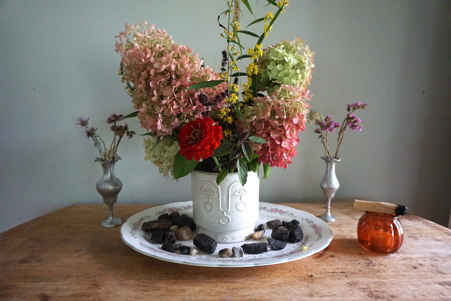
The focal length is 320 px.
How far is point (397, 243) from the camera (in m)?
0.550
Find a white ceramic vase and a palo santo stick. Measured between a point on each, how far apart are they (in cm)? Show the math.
White ceramic vase: at (225, 205), depth ≈ 56.9 cm
Palo santo stick: at (380, 207), depth ≈ 54.8 cm
Offset across the image ≈ 26.8 cm
Depth offset = 56.9 - 54.8 = 2.1 cm
Total distance = sqrt(offset across the image^2 + depth offset^2) = sqrt(26.8^2 + 2.1^2) = 26.9 cm
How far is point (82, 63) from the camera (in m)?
0.771
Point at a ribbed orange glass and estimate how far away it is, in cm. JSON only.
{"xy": [380, 232], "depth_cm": 55.7}
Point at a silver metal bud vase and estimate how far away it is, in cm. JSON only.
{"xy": [109, 189], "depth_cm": 66.1}
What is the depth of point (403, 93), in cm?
79.9
